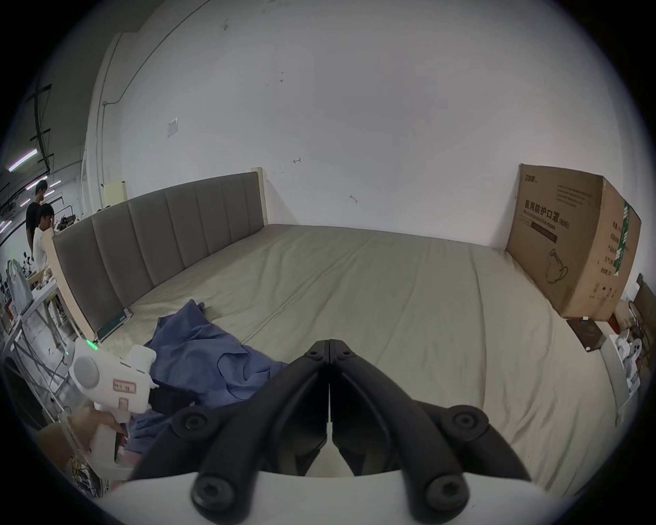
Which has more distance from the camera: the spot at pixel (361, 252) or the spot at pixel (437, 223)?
The more distant is the spot at pixel (437, 223).
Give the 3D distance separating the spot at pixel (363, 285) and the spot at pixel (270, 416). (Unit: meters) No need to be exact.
~0.53m
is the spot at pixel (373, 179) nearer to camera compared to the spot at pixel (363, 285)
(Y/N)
N.
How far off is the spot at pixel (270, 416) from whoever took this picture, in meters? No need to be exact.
Depth: 0.05m.
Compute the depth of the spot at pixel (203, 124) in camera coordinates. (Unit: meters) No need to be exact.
Depth: 1.06m.
